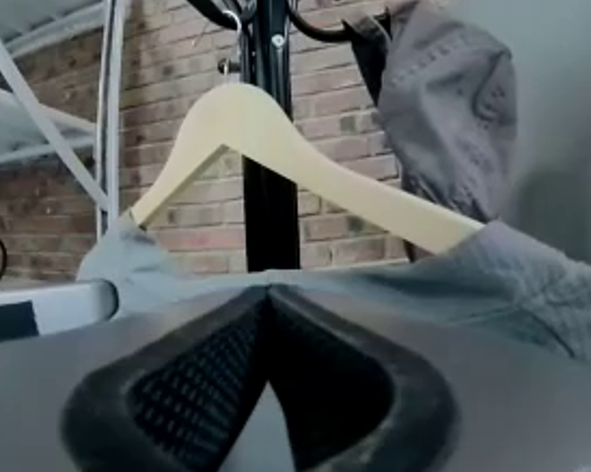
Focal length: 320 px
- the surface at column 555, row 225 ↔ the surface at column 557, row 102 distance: 13.0 centimeters
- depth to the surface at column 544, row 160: 31.6 centimeters
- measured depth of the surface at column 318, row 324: 9.0 centimeters
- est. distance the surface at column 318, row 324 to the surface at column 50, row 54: 136.5 centimeters
